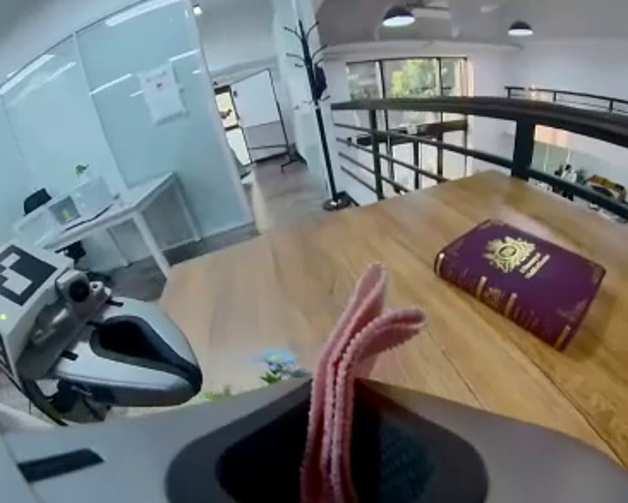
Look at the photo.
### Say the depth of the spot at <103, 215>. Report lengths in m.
Around 1.494 m

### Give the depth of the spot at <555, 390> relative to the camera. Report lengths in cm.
Around 19.5 cm

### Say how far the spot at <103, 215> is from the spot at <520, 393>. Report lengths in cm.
Around 210.4 cm

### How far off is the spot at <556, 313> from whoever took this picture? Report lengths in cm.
Around 22.5 cm

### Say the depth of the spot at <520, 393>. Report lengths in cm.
Around 21.0 cm

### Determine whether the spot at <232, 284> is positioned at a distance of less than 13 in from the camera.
No

